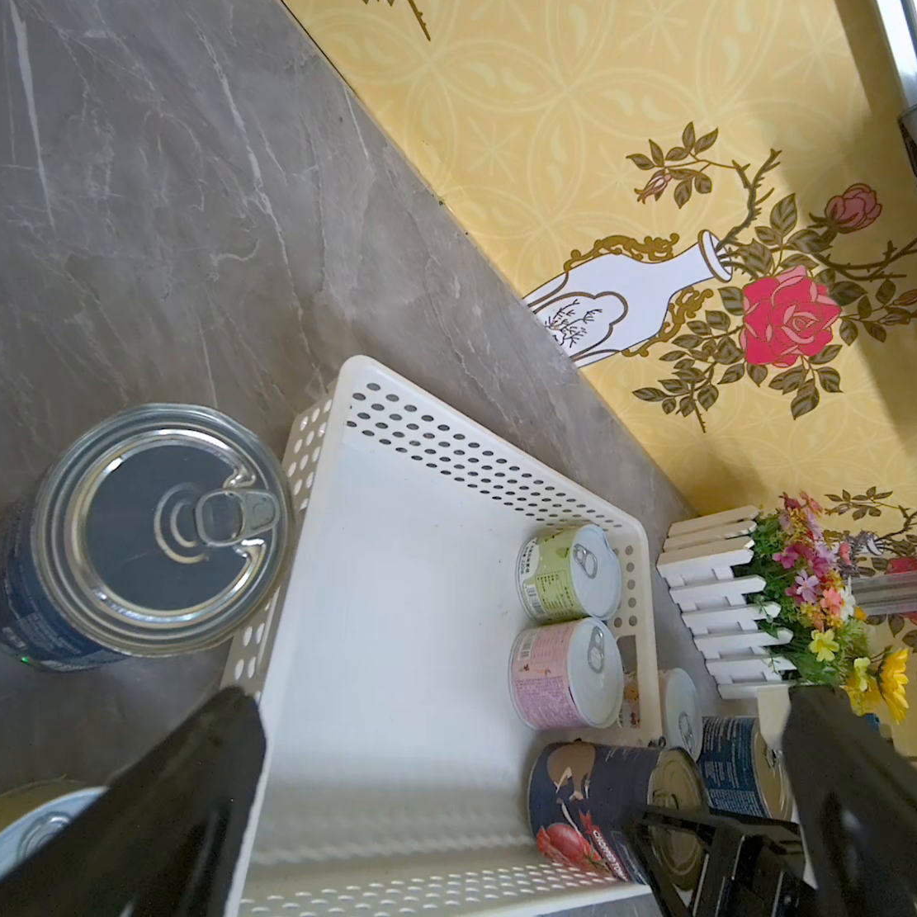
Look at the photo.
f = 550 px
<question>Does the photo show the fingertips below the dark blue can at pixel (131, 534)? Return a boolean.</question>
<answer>True.</answer>
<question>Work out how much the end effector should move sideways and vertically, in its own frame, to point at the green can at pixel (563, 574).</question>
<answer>4.2cm right, 24.0cm down.</answer>
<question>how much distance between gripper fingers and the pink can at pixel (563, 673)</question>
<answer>36.1cm.</answer>
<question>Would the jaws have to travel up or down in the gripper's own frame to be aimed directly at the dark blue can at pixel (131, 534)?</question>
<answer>Down.</answer>
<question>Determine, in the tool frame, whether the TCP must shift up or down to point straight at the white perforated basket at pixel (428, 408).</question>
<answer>Down.</answer>
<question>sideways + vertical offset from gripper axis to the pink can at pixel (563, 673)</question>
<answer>3.8cm right, 27.5cm down.</answer>
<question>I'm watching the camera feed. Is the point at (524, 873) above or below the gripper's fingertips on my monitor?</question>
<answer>Below.</answer>
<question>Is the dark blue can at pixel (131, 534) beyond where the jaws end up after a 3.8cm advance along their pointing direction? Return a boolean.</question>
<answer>True</answer>
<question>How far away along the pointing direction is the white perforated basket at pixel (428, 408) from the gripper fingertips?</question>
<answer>28.0cm.</answer>
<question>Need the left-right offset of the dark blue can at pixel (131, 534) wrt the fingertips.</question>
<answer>13.2cm left.</answer>
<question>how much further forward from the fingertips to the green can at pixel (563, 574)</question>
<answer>29.3cm.</answer>
